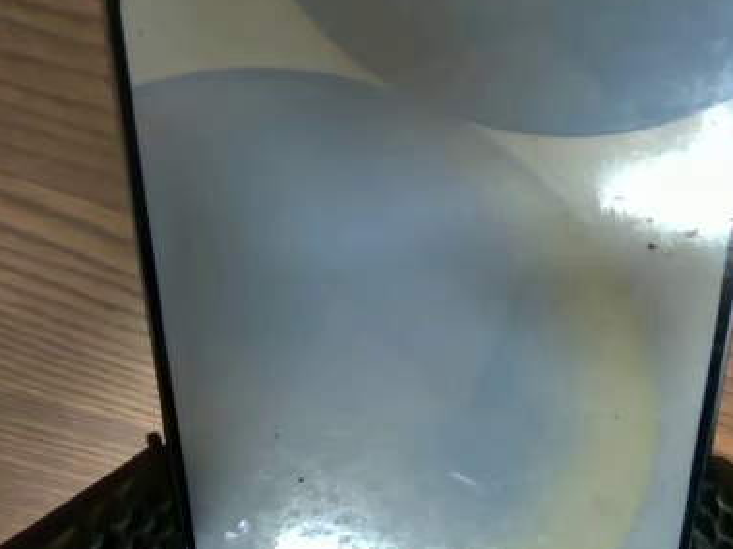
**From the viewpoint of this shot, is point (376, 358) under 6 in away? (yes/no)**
yes

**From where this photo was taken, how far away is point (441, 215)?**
approx. 2.9 in

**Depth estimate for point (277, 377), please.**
approx. 3.3 in

